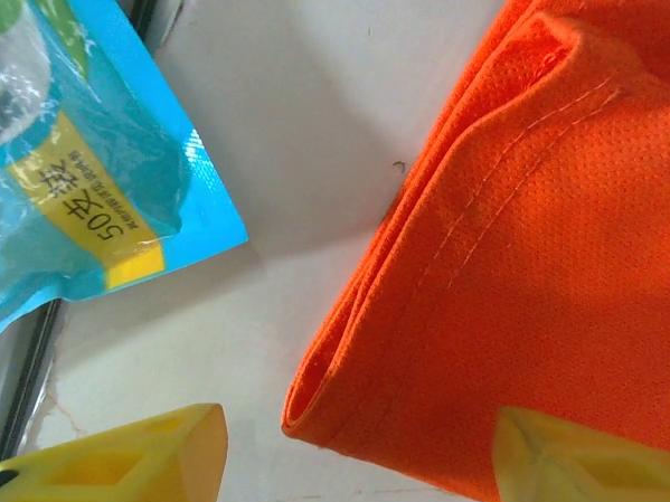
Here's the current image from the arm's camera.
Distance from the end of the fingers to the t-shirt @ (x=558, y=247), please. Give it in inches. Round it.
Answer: roughly 2 inches
